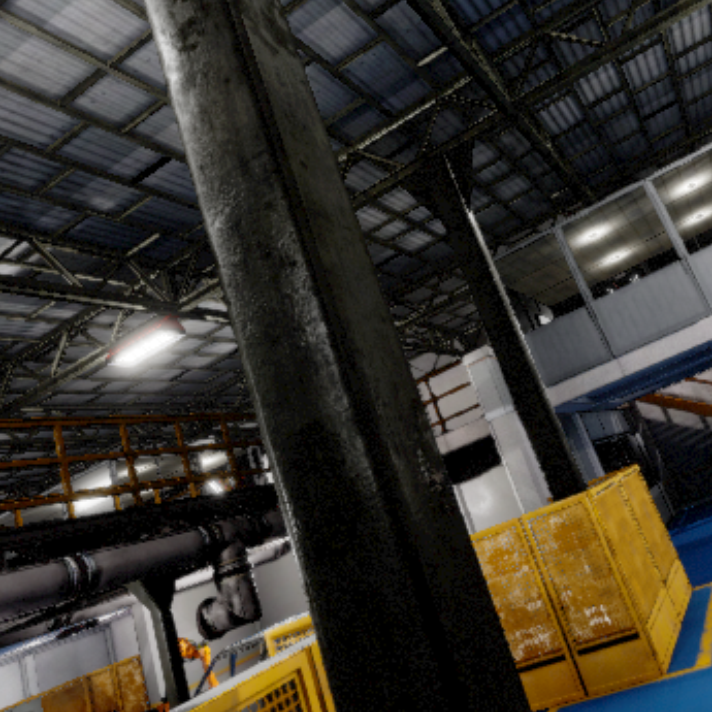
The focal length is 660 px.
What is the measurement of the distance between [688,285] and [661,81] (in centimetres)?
456

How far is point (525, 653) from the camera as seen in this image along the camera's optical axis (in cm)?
877

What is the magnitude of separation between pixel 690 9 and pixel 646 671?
355 inches

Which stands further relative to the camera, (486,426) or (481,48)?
(486,426)

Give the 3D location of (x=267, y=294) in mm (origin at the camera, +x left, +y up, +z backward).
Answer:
(294, 229, -2364)

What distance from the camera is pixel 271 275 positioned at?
2.36 meters

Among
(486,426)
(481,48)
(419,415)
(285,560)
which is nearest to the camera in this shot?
(419,415)

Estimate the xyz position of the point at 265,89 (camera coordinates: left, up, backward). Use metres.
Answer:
(0.33, 1.01, -2.48)

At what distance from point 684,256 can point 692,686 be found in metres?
7.53

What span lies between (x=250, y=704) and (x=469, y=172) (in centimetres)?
879

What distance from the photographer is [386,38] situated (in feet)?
30.4

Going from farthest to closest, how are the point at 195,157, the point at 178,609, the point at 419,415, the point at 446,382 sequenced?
the point at 446,382, the point at 178,609, the point at 195,157, the point at 419,415

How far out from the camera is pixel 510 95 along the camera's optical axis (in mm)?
10211

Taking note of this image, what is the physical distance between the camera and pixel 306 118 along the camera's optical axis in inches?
105

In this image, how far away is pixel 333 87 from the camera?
10.2 metres

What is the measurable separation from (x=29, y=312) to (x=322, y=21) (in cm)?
902

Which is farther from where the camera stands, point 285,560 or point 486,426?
point 285,560

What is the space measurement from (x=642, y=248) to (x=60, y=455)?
45.5 ft

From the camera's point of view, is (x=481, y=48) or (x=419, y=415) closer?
(x=419, y=415)

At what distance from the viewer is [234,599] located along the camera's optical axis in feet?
33.1

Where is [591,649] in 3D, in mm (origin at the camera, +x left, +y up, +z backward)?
(-2979, -3623, -8297)

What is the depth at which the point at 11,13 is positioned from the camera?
7580mm

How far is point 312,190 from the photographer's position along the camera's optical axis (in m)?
2.43
